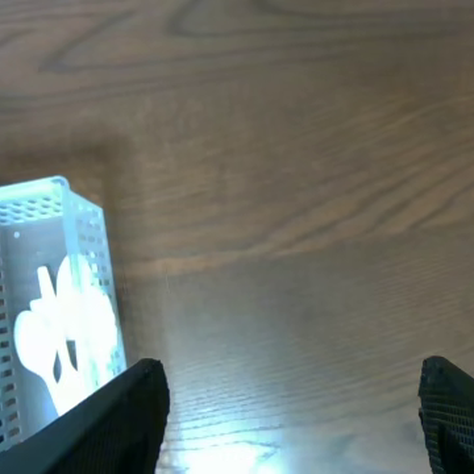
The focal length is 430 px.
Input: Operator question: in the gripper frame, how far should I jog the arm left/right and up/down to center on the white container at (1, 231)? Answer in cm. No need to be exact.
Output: left 28, down 10
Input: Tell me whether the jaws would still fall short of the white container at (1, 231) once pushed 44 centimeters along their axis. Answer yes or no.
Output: No.
